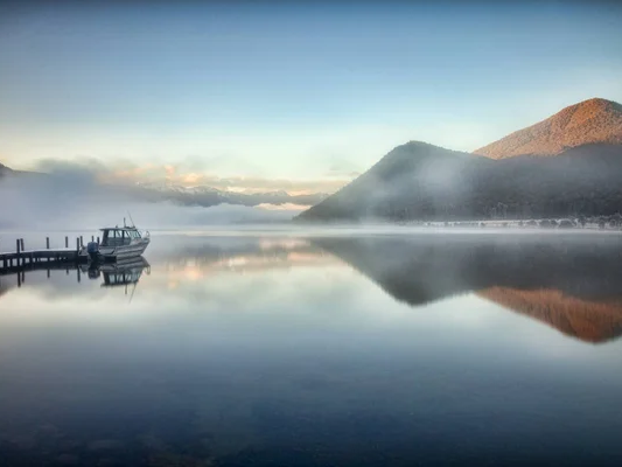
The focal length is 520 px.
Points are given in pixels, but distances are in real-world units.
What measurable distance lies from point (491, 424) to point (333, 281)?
71.1 feet

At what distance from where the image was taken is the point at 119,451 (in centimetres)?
844

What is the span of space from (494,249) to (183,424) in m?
50.3

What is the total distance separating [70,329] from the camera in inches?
735

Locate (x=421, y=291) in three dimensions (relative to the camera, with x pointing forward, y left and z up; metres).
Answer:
(26.44, -5.71, -2.98)

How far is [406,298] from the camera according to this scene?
962 inches

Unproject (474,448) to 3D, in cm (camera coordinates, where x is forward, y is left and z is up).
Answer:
(843, -269, -354)

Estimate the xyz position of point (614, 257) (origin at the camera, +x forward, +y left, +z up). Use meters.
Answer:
(43.03, -25.59, -2.03)

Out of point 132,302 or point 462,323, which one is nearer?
point 462,323

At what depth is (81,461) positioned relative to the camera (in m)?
8.08

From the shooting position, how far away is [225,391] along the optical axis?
1145cm

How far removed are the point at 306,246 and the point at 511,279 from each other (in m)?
38.0

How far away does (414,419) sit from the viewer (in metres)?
9.65

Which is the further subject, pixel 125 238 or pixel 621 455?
pixel 125 238

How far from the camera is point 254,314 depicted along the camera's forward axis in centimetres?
2104

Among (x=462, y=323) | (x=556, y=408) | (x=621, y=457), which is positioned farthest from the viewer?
(x=462, y=323)

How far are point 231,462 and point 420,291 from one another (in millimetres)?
19633

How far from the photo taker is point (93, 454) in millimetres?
8326

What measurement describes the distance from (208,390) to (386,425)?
4.28 meters

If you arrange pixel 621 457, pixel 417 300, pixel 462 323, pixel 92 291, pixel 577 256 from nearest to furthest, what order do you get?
pixel 621 457 < pixel 462 323 < pixel 417 300 < pixel 92 291 < pixel 577 256

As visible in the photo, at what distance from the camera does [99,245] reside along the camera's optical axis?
44506mm

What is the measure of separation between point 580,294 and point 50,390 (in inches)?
892

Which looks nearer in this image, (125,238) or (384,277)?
(384,277)
